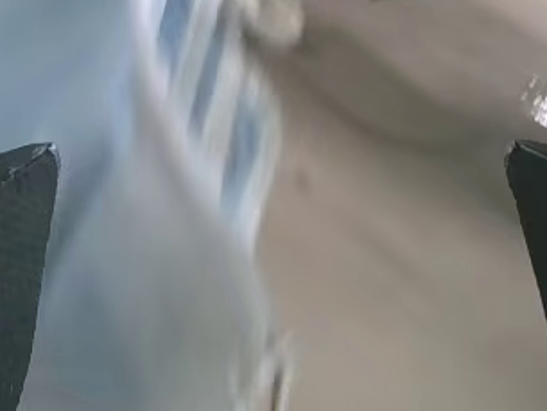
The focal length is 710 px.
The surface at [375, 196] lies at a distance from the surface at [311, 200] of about 1.2 in.
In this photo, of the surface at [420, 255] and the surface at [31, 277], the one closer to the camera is the surface at [31, 277].
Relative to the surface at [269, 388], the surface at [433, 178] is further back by 3.6 in.
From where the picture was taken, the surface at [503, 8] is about 16.0 in away.
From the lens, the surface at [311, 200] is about 9.5 in away.
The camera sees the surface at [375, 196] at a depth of 10.2 in.
